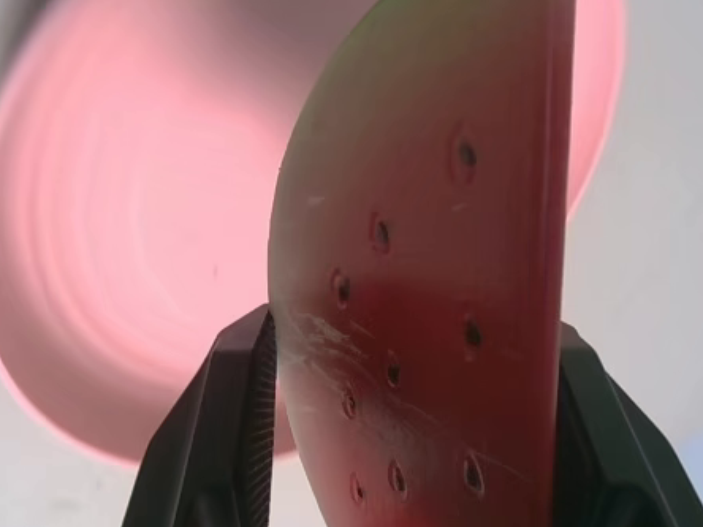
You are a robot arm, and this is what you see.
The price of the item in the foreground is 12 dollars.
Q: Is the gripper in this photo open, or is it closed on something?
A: The gripper is closed on an object held between its two jaws.
Q: Give the depth of the watermelon wedge at (x=436, y=271) relative to the camera. [mm]
A: 86
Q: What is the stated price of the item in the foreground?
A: 12 dollars
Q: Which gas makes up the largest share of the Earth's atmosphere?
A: Nitrogen
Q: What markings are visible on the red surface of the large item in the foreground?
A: It bears several small, dark, seed-shaped marks.
Q: i need the depth for the spot at (x=220, y=30)
[mm]
A: 146
Q: For the log: distance between the watermelon wedge at (x=436, y=271) and the spot at (x=159, y=230)? [mm]
A: 105
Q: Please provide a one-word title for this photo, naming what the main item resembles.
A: Watermelon
